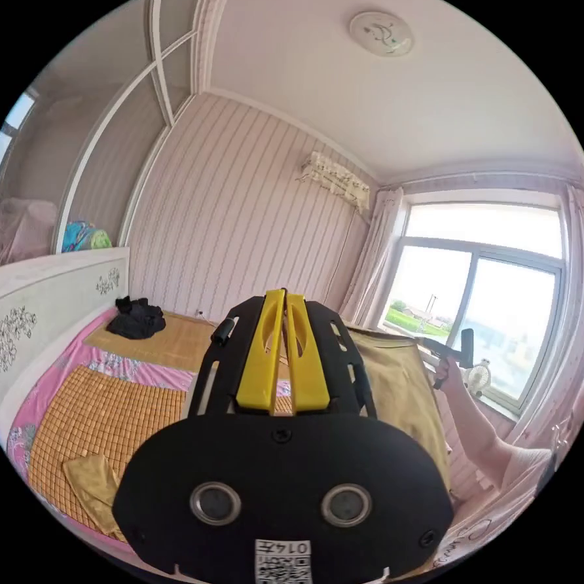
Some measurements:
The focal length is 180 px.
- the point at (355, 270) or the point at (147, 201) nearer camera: point at (147, 201)
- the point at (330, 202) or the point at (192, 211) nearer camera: point at (192, 211)
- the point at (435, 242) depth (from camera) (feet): 6.6
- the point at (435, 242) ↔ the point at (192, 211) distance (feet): 10.1
